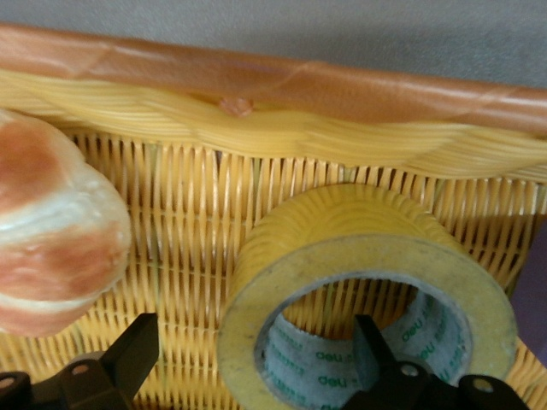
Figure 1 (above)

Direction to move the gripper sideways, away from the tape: left.
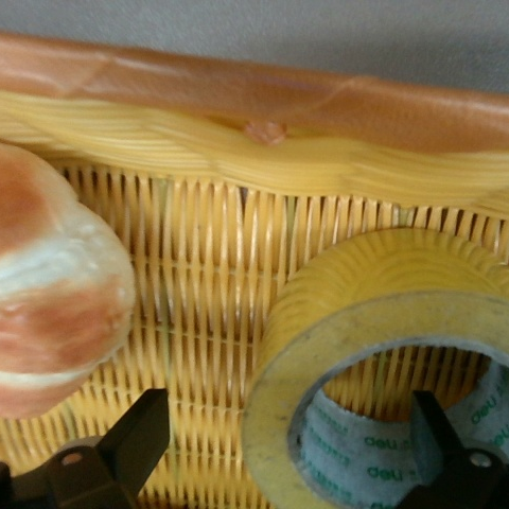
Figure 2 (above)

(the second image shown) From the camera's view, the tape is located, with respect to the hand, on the right.
